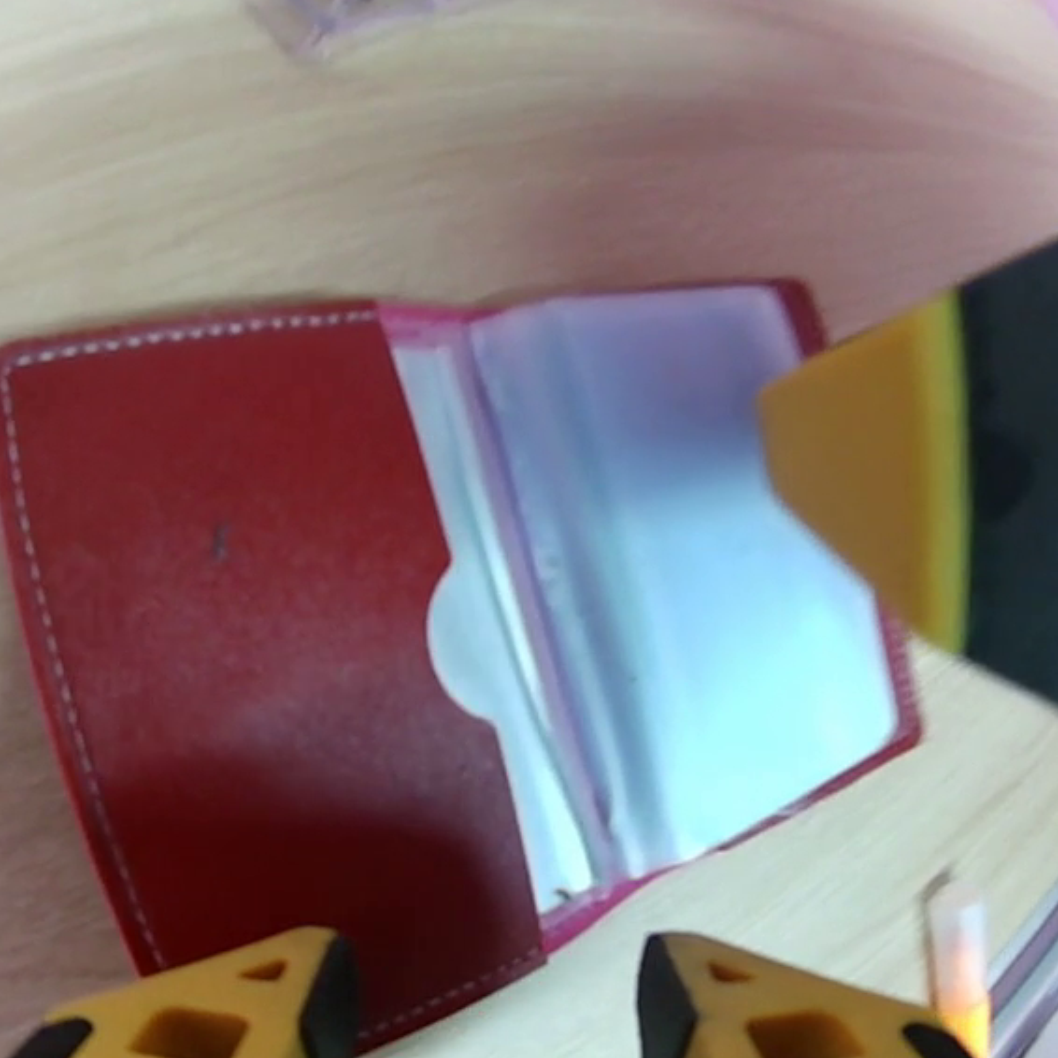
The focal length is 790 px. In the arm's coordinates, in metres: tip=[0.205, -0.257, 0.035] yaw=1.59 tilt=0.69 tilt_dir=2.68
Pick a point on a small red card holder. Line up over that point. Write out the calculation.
Small red card holder: pixel (236, 612)
Going straight down, the gripper lands at: (441, 910)
Gap right in the picture ≈ -0.030 m
Gap up in the picture ≈ 0.045 m
Picture right, in the arm's axes = (cos(yaw), sin(yaw)) = (cos(1.59), sin(1.59)) = (-0.019, 1.000)
Picture up, in the arm's axes = (-sin(yaw), cos(yaw)) = (-1.000, -0.019)
Move = gap right × picture right + gap up × picture up = -0.030 × (-0.019, 1.000) + 0.045 × (-1.000, -0.019) = (-0.044, -0.031) m
Target = tip + move = (0.205, -0.257) + (-0.044, -0.031) = (0.161, -0.288) m
Distance to move = √((-0.044)² + (-0.031)²) = 0.054 m
Already lined up (within 0.02 m)? 0.054 ≥ 0.02, so no
